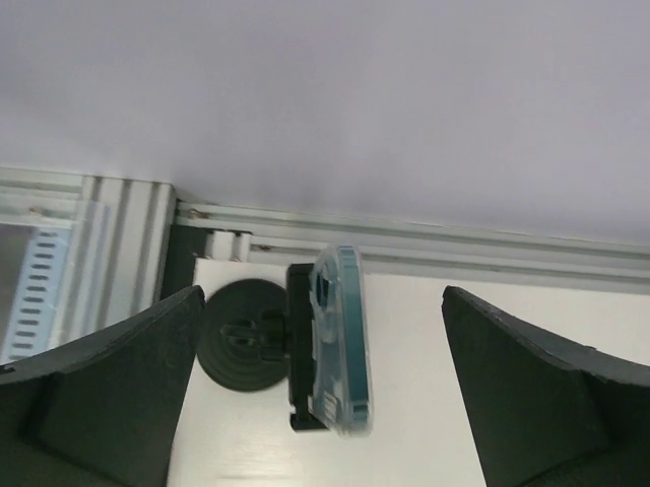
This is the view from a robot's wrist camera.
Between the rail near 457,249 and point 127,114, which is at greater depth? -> Probably the rail near 457,249.
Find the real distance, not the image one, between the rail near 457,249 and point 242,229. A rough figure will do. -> roughly 10 inches
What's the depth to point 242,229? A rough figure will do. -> 18 inches.
